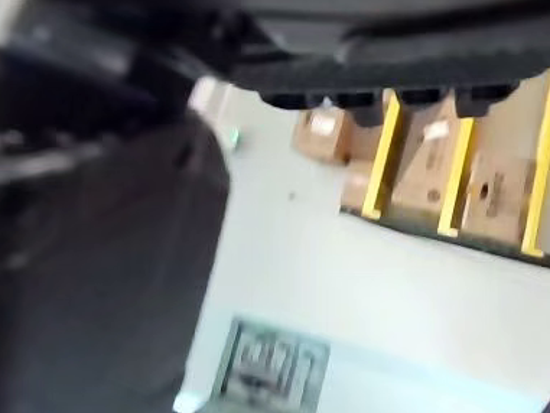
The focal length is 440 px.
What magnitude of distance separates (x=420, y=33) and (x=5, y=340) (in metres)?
0.065

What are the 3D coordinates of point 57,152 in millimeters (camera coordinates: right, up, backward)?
(-26, 7, -57)

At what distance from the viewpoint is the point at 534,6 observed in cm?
4.9

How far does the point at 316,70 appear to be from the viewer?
67 mm

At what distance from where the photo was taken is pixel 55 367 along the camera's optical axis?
70 millimetres

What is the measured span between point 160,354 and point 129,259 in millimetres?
27

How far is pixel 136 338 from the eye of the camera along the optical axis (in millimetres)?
79

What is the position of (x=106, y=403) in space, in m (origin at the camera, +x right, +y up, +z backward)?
(-0.029, -0.035, -0.085)

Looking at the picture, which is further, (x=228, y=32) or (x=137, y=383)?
(x=137, y=383)

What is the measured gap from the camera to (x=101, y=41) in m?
0.060

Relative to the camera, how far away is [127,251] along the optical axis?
6.9 cm

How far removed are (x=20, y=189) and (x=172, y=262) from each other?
0.092ft

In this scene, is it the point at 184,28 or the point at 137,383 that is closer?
the point at 184,28

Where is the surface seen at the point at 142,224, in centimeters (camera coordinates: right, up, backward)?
(-2.0, -0.3, -6.9)

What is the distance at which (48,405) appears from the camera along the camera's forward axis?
74 mm

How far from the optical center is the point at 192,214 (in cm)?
7.8

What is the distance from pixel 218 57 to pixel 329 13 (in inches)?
0.73

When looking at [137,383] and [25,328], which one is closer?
[25,328]

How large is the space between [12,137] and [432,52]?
0.180ft

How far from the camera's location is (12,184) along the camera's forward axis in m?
0.054

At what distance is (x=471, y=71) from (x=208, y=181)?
0.048m
